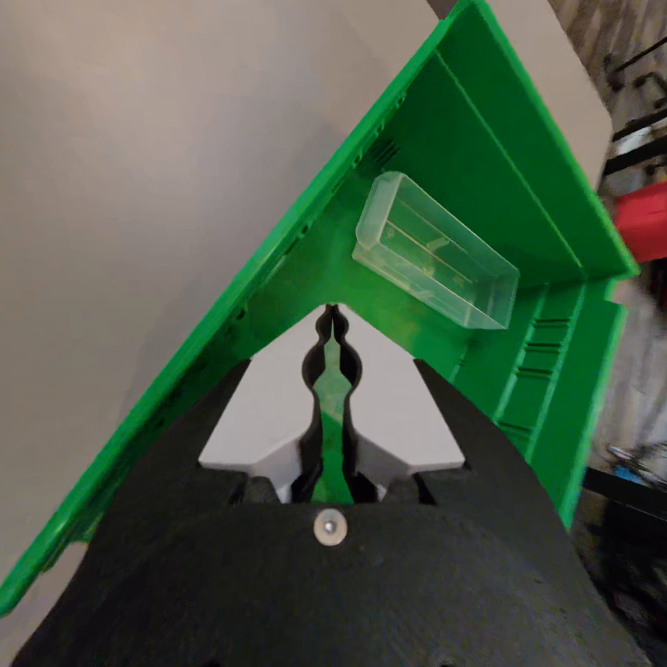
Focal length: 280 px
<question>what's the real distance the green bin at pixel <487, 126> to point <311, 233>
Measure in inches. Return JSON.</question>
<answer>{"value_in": 5.1}</answer>
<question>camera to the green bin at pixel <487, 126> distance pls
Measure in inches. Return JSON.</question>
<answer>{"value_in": 6.9}</answer>
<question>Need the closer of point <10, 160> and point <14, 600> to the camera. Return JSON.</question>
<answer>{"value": "point <14, 600>"}</answer>
